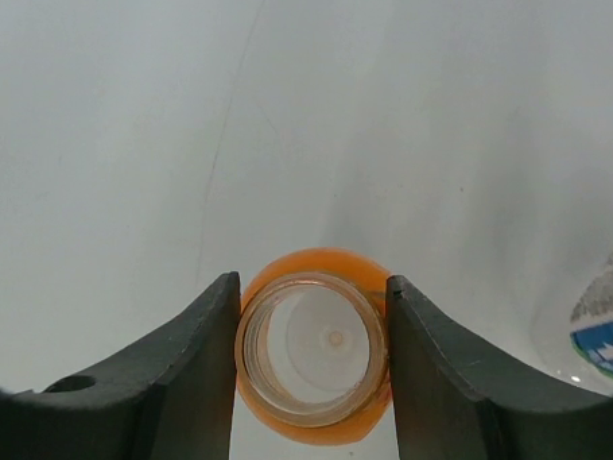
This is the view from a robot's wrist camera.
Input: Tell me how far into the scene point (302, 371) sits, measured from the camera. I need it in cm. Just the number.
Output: 15.9
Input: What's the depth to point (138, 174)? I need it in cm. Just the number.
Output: 34.6
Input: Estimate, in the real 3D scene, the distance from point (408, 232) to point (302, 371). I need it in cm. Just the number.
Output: 16.9
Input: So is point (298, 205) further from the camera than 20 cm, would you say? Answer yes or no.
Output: Yes.
